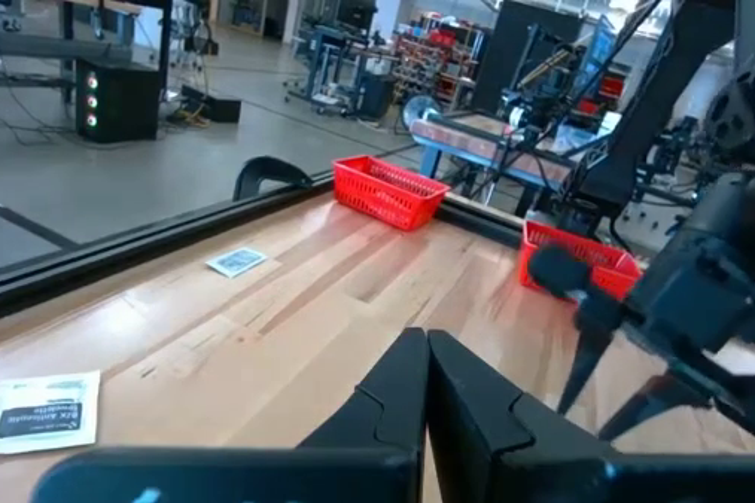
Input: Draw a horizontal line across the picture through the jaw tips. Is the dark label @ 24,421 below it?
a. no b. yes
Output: b
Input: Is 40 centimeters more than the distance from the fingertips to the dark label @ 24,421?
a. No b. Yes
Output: b
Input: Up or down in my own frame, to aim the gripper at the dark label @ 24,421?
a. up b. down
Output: b
